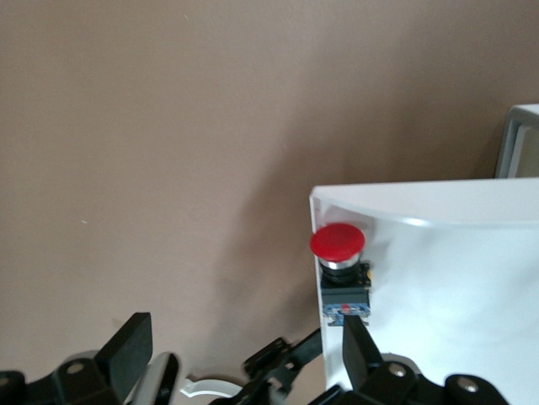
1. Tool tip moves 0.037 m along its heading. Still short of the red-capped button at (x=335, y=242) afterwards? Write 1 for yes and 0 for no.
1
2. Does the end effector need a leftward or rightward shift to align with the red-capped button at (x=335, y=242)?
right
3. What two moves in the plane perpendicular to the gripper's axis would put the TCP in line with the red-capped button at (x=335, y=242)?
0.060 m to the right; 0.021 m up
